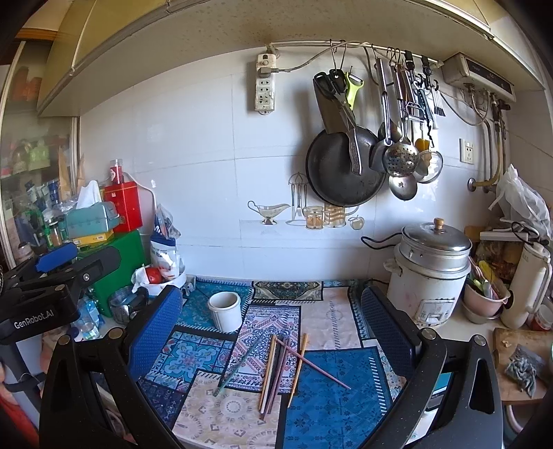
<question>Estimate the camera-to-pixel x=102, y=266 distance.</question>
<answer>About 0.115 m</answer>
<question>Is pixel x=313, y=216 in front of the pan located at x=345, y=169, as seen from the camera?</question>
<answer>No</answer>
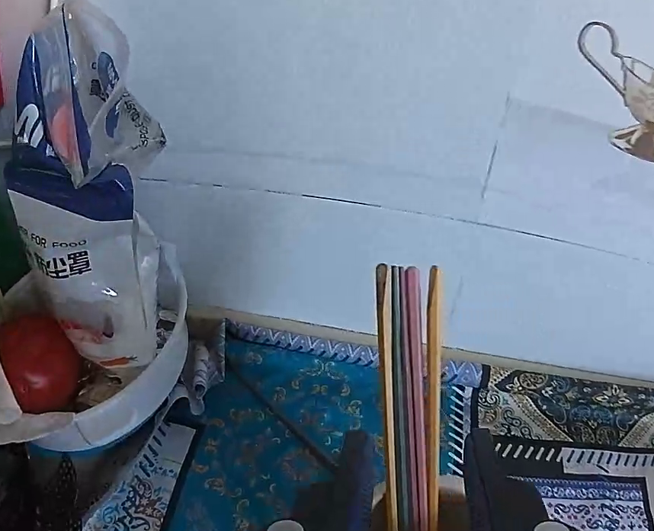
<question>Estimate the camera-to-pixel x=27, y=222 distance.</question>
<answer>About 0.246 m</answer>
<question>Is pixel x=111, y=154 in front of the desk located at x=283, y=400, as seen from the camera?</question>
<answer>Yes</answer>
